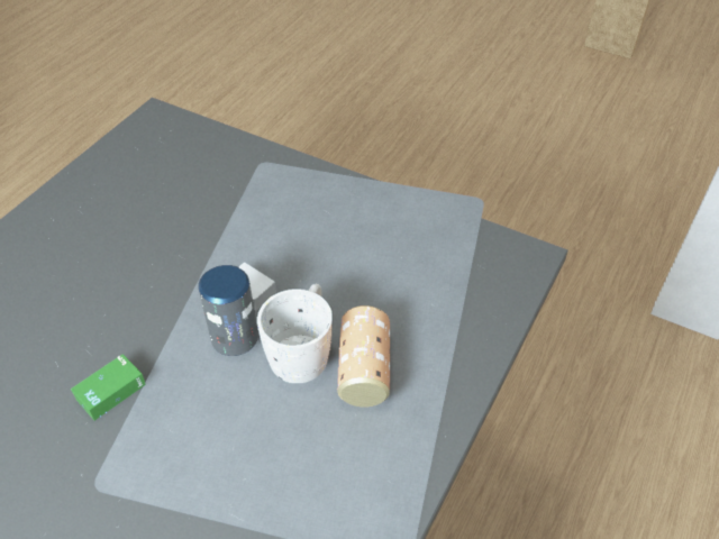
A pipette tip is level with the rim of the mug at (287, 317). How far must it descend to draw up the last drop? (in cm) 8.7
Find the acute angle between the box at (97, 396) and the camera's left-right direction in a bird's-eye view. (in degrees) 45
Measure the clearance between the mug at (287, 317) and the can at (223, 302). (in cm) 1.8
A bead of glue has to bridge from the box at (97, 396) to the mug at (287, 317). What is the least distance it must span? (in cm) 16.2
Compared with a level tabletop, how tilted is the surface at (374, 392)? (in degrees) 90
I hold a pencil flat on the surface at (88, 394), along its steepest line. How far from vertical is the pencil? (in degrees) 90
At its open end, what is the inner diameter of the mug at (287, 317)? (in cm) 8.8
